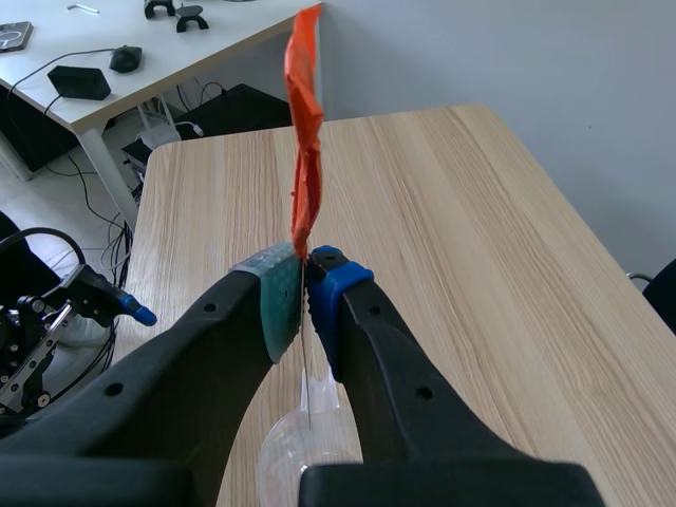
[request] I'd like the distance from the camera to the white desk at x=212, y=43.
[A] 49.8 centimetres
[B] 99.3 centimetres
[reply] [B] 99.3 centimetres
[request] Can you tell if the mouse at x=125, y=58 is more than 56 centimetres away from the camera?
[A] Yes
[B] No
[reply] [A] Yes
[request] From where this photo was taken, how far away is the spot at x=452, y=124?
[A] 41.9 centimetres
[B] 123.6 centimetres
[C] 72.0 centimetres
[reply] [C] 72.0 centimetres
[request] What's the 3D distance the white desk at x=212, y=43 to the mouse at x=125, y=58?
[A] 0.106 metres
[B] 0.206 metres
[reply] [B] 0.206 metres
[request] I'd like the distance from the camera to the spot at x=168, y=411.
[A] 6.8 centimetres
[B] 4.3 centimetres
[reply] [A] 6.8 centimetres
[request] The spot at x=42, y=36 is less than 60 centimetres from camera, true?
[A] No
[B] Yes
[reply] [A] No
